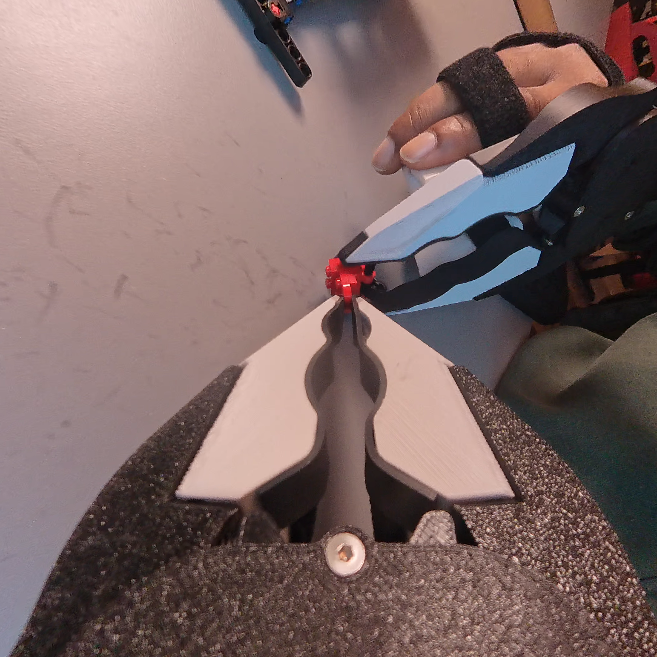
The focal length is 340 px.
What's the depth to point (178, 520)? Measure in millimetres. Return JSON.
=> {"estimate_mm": 62}
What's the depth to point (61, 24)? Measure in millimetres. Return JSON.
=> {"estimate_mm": 123}
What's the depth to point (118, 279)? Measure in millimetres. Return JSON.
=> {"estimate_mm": 122}
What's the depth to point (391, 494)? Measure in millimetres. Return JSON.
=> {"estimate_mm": 70}
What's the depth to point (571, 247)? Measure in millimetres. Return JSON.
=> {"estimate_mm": 177}
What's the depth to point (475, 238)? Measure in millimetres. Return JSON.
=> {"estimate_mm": 188}
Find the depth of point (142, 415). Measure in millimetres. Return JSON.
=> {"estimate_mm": 120}
